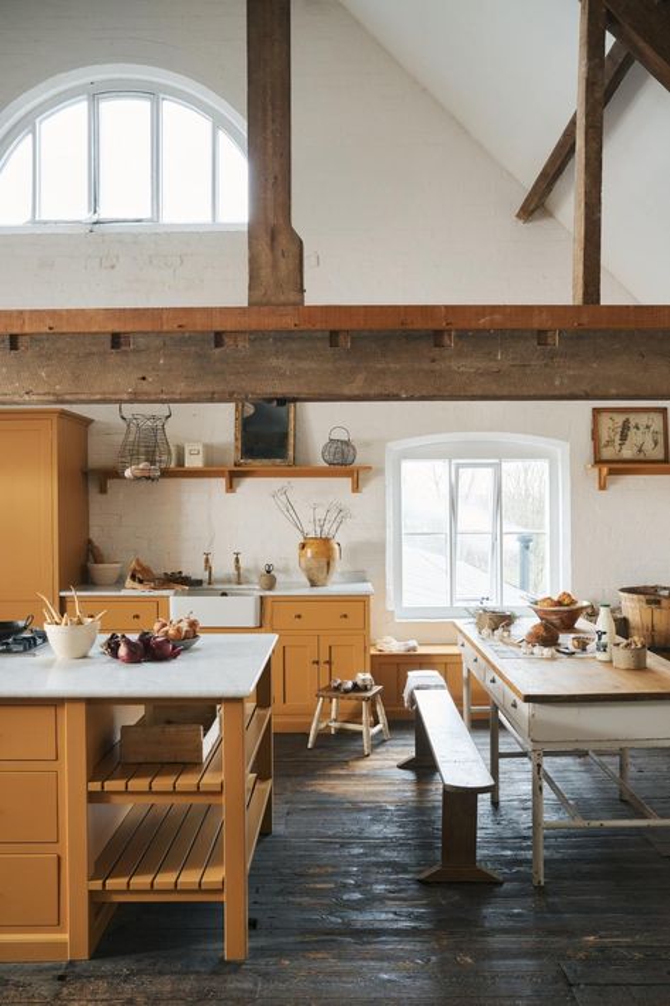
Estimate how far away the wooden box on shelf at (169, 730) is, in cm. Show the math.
Endpoints: (119, 734), (220, 734)
Real size ≈ 39.3 cm
Size in the image = 220 − 119 = 101 px
Focal length ≈ 730 px
Depth = focal length × real size ÷ size in the image = 730 × 39.3 ÷ 101 = 284.0 cm
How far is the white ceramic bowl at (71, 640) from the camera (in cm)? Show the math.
Endpoints: (45, 632), (98, 632)
Real size ≈ 23.1 cm
Size in the image = 98 − 45 = 53 px
Depth = focal length × real size ÷ size in the image = 730 × 23.1 ÷ 53 = 318.2 cm
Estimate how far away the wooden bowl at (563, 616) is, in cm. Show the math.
Endpoints: (532, 607), (587, 607)
Real size ≈ 33.6 cm
Size in the image = 587 − 532 = 55 px
Depth = focal length × real size ÷ size in the image = 730 × 33.6 ÷ 55 = 446.0 cm
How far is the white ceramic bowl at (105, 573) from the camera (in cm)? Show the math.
Endpoints: (88, 572), (122, 572)
Real size ≈ 26.9 cm
Size in the image = 122 − 88 = 34 px
Depth = focal length × real size ÷ size in the image = 730 × 26.9 ÷ 34 = 577.6 cm
